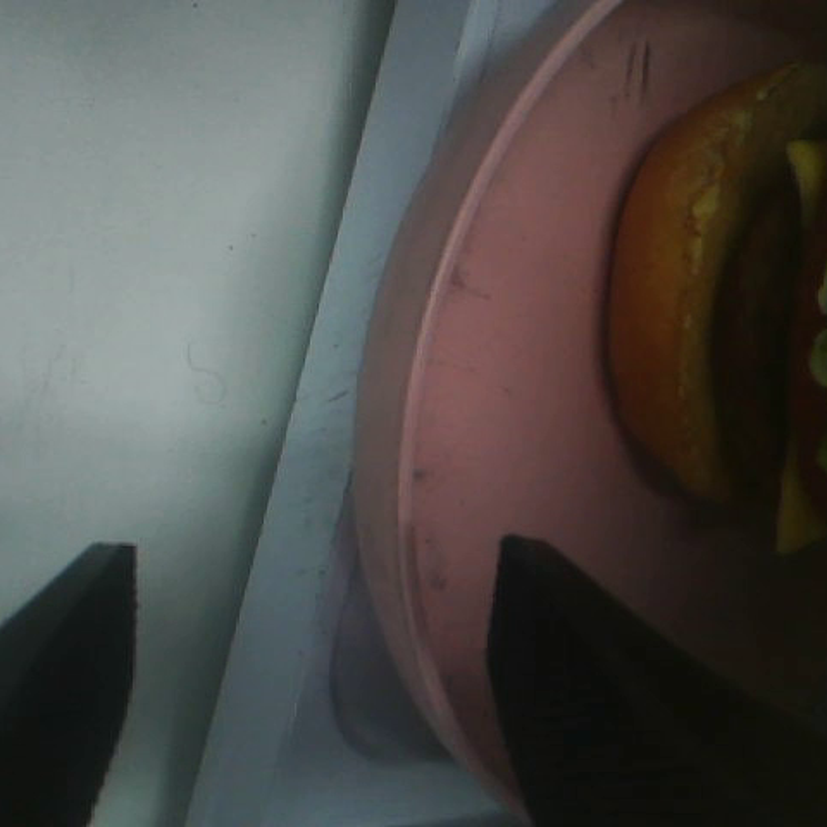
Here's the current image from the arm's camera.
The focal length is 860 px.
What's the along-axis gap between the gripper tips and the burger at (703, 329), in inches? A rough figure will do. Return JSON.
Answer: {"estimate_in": 4}
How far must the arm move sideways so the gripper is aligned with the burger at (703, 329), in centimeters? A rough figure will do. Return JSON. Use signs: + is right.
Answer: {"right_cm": 9}
